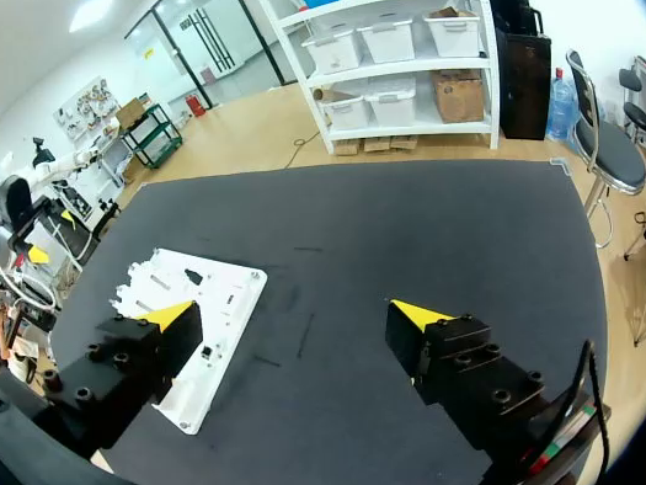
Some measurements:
How far does the surface at x=153, y=121 lie from the point of view of this shot?
1. 698.2 cm 2. 1148.4 cm 3. 424.5 cm 4. 258.1 cm
=> 4
What is the Euclidean distance between the board at x=214, y=310 and the surface at x=319, y=197?
1. 24.0 cm 2. 9.1 cm 3. 14.7 cm 4. 39.0 cm
=> 1
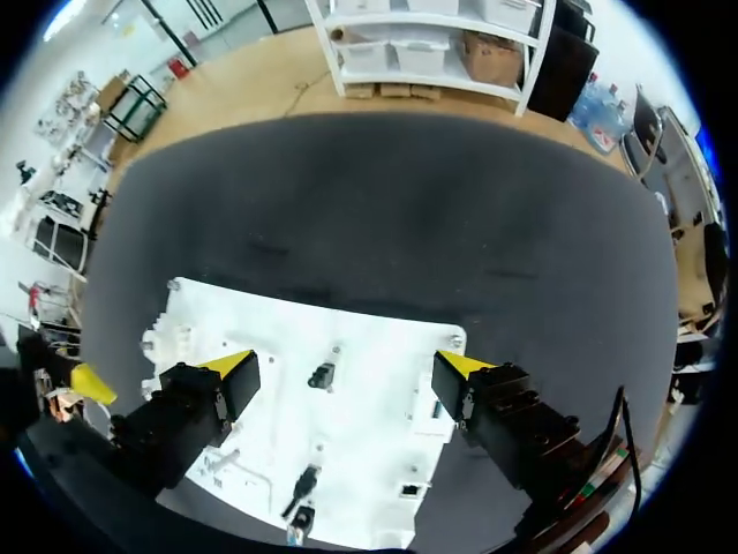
How far does the USB connector at x=321, y=375 lie from the point of view of this shot?
1. 13.9 cm 2. 6.4 cm
=> 1
What is the Euclidean distance between the USB connector at x=321, y=375 and the surface at x=343, y=161?
1. 29.3 cm 2. 19.1 cm
=> 2
